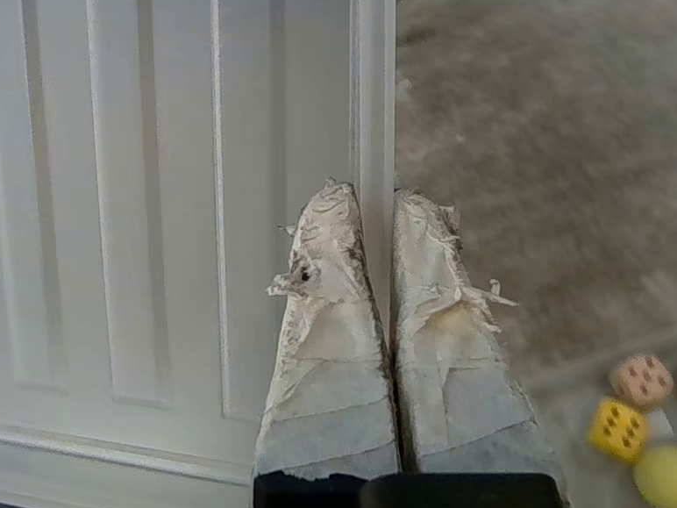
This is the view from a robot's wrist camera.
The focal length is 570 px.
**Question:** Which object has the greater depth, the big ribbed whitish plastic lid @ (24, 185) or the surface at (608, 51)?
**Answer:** The surface at (608, 51)

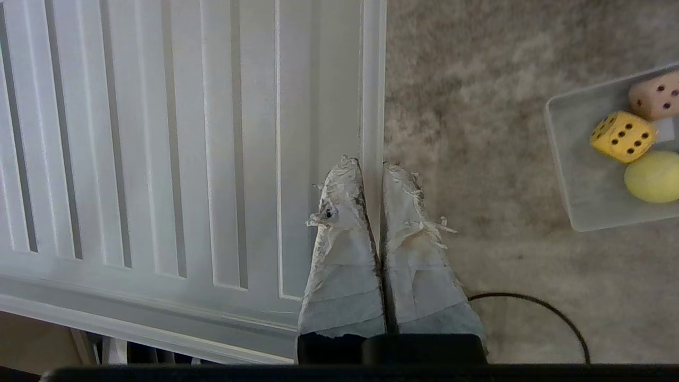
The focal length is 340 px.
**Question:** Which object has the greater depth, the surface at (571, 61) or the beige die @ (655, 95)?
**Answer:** The surface at (571, 61)

